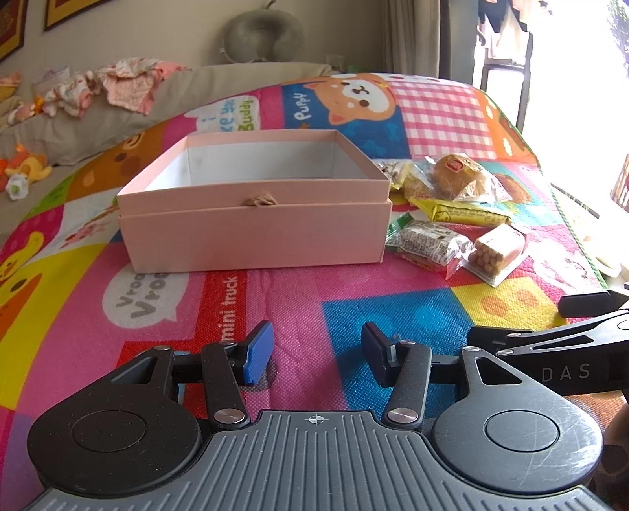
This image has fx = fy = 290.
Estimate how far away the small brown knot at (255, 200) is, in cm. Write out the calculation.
Actual size ~ 2.0 cm
Edge pixels: (244, 202), (274, 199)
Size in the image = sqrt((274 - 244)**2 + (202 - 199)**2) = 30 px
Distance = focal length * actual size / size in the image = 290 * 2.0 / 30 = 19.3 cm
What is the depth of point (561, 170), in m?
1.807
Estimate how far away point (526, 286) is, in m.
0.212
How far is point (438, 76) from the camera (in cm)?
73.9
